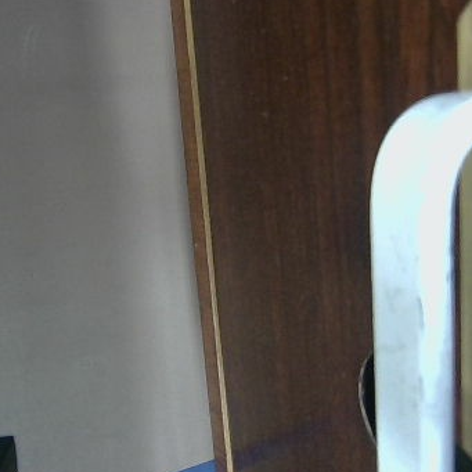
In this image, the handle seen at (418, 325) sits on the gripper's right.
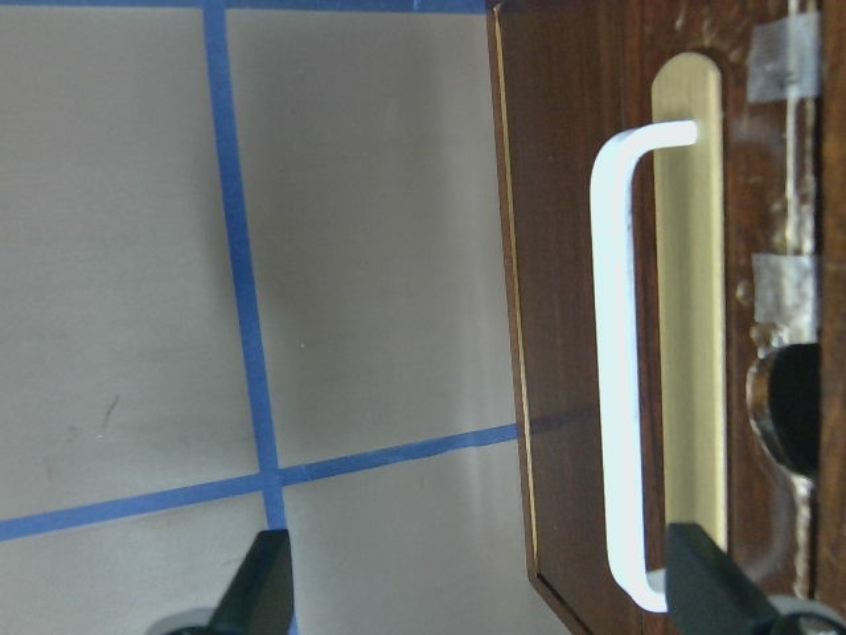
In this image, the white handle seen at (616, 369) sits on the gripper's right.
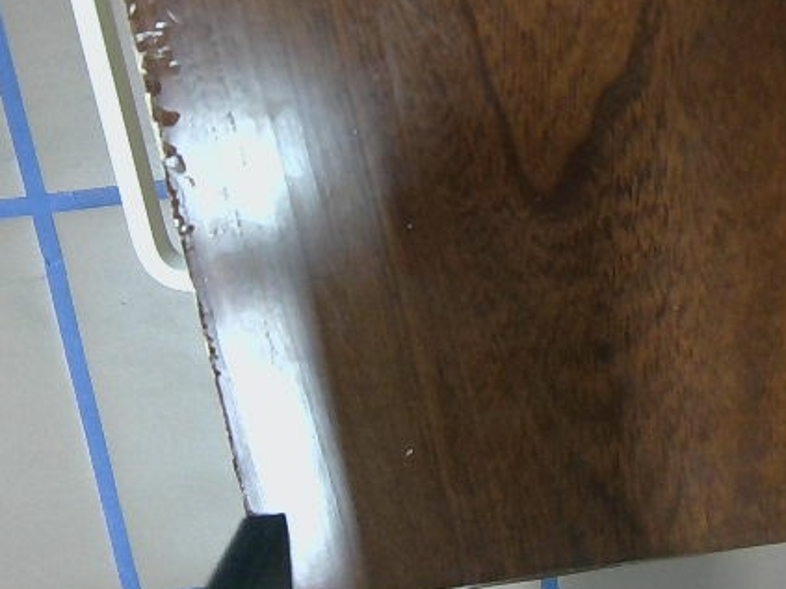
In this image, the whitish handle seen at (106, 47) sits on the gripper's left.
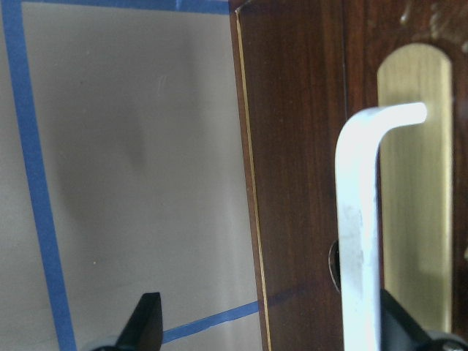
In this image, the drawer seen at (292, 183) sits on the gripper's right.
